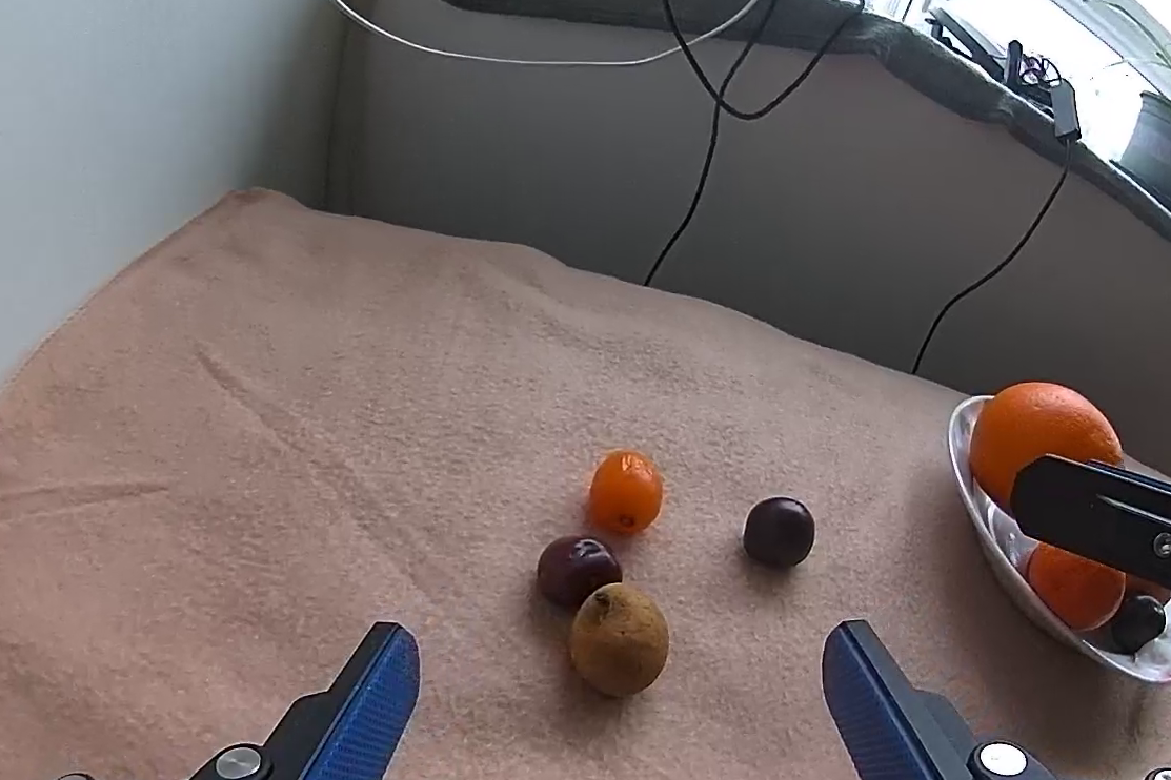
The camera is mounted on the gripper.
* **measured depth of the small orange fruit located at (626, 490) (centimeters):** 20.5
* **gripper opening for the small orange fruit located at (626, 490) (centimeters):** 2.4
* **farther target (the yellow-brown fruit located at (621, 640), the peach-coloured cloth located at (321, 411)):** peach-coloured cloth
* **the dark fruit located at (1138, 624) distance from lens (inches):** 8.3
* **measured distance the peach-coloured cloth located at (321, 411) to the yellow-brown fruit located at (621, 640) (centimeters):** 13.2
